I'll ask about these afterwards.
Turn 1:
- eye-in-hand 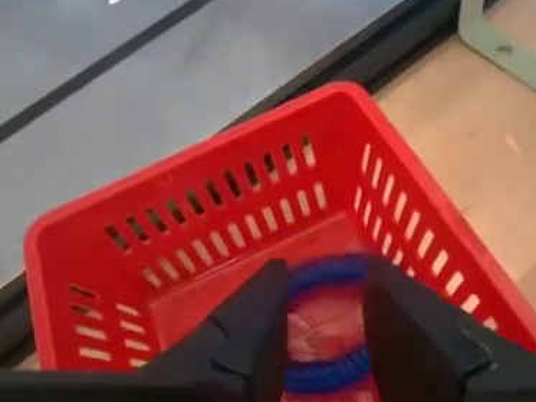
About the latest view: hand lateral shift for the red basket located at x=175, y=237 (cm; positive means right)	-5
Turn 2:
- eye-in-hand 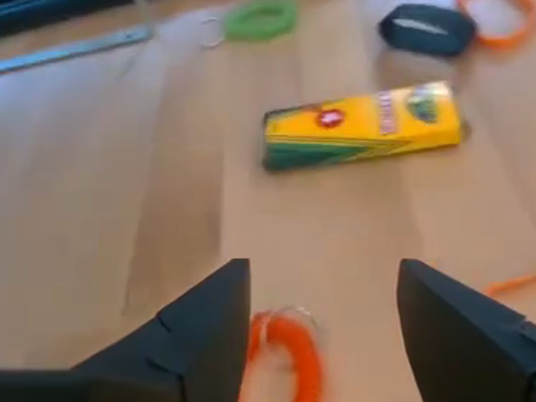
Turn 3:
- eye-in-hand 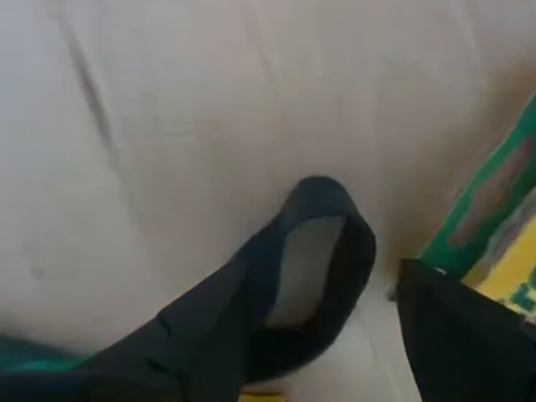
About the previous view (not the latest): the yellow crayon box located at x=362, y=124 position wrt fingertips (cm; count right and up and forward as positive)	[3, 1, 14]
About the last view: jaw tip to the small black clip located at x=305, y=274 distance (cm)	1
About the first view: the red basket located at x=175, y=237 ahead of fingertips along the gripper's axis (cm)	5
